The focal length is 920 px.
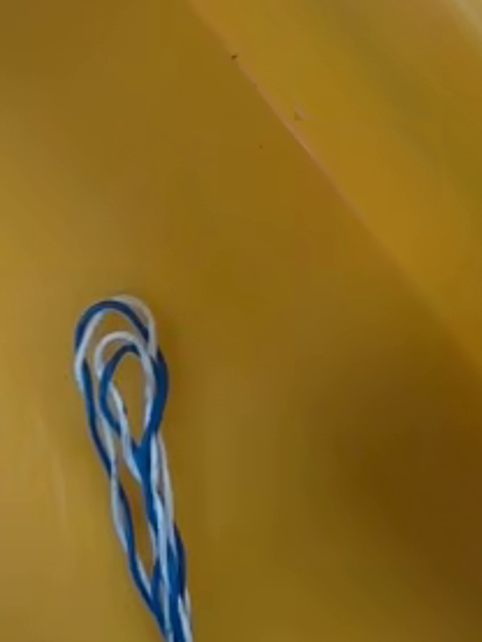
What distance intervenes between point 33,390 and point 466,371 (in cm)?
6.3

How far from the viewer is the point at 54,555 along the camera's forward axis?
0.133m

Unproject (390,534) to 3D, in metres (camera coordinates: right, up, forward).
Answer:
(0.022, -0.032, 0.135)

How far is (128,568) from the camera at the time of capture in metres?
0.133

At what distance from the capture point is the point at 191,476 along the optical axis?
0.133 m

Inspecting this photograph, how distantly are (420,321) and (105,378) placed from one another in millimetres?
46

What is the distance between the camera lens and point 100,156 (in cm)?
12.9

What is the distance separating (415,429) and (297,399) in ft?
0.059

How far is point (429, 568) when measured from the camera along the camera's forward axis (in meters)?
0.136

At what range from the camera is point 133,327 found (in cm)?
13.1

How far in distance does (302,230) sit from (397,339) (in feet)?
0.068

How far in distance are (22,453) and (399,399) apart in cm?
5.6

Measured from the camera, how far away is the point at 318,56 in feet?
0.423

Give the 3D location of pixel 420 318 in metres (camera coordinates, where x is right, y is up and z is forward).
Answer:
(0.026, 0.000, 0.133)

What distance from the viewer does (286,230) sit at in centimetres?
13.1

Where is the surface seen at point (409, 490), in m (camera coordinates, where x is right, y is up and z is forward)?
(0.025, -0.025, 0.135)

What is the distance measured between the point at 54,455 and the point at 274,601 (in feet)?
0.130

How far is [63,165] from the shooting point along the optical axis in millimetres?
129
